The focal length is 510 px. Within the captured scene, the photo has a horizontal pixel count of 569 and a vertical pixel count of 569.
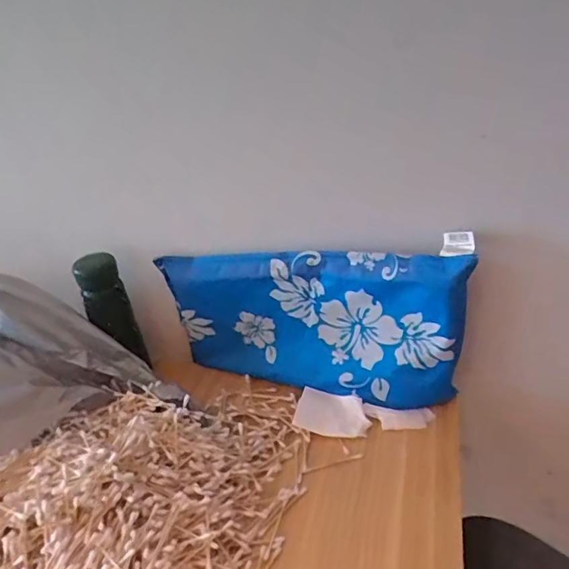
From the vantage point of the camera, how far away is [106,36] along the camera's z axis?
499mm

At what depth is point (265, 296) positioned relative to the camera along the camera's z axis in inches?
24.35

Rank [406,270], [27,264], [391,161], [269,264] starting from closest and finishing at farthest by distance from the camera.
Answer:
[391,161], [406,270], [269,264], [27,264]

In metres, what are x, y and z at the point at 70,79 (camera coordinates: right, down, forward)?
(-0.229, -0.218, 0.541)

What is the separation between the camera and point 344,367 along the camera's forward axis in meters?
0.603

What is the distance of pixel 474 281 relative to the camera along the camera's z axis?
22.22 inches

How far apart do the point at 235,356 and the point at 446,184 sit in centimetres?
35.7

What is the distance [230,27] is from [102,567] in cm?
46.2

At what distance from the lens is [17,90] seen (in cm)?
55.6

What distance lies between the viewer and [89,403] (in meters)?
0.636

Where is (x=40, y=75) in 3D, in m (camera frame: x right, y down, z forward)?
(-0.261, -0.223, 0.542)

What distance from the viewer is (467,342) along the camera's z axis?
63.0 centimetres

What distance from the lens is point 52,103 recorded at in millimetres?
561

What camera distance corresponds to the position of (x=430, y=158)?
43.1cm

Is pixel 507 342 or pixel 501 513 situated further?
pixel 501 513

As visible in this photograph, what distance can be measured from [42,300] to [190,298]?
18.2 centimetres

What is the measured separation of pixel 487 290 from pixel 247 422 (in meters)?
0.317

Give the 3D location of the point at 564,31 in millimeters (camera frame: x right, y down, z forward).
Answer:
(120, -108, 217)

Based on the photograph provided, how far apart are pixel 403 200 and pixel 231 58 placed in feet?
0.695

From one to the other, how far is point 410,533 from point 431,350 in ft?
0.598

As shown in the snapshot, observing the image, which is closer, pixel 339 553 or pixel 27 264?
pixel 339 553

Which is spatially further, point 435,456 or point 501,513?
point 501,513

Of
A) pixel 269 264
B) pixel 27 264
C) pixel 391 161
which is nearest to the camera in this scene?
pixel 391 161
